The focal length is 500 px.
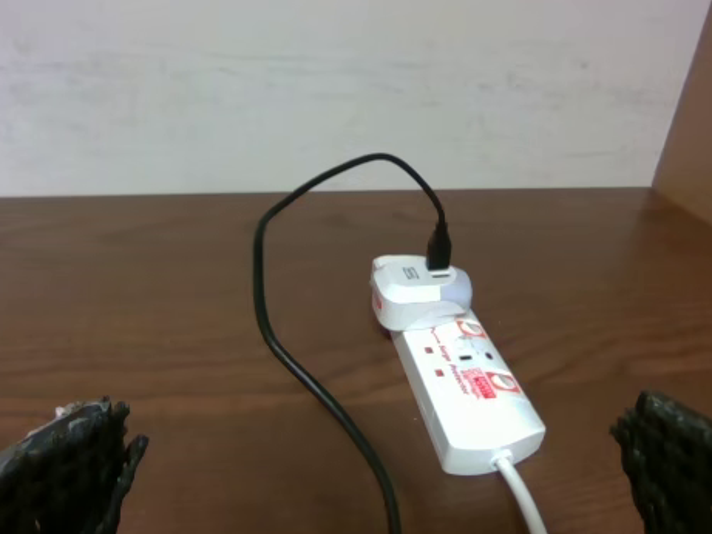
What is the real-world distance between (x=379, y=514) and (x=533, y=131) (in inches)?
21.15

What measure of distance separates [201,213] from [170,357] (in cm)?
24.0

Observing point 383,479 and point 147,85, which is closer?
point 383,479

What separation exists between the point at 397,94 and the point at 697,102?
387mm

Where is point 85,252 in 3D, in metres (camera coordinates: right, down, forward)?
(-0.255, -0.014, 0.475)

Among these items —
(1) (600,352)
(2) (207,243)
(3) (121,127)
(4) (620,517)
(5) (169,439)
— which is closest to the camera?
(4) (620,517)

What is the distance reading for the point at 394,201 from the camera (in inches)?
24.19

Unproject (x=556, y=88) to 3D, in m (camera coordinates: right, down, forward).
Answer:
(0.252, -0.224, 0.619)

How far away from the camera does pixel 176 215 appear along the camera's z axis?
0.551m

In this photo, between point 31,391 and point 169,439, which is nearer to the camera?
point 169,439

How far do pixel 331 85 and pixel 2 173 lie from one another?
378 millimetres

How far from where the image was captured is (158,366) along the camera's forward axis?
0.348 metres

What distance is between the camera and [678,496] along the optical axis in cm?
8.0

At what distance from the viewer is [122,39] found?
1.670 feet

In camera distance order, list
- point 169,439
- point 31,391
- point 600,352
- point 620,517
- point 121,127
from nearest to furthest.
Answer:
point 620,517
point 169,439
point 31,391
point 600,352
point 121,127

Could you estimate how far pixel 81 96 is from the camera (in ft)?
1.737

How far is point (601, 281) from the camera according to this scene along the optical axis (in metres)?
0.478

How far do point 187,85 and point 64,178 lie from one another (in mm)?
180

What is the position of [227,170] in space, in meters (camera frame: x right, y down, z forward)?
(-0.153, -0.116, 0.600)

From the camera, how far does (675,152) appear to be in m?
0.667

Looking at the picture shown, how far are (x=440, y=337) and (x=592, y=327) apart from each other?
15.1 cm

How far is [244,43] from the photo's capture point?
1.744 feet

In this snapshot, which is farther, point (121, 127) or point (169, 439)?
point (121, 127)
